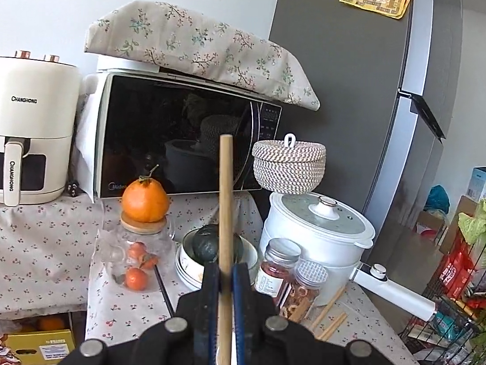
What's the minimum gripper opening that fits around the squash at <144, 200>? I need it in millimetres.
76 millimetres
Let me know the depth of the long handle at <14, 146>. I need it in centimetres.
35.1 centimetres
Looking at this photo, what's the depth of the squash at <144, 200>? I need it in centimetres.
42.1 centimetres
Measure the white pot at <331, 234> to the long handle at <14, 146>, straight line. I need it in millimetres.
565 millimetres
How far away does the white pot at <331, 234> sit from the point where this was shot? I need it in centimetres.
44.2 centimetres
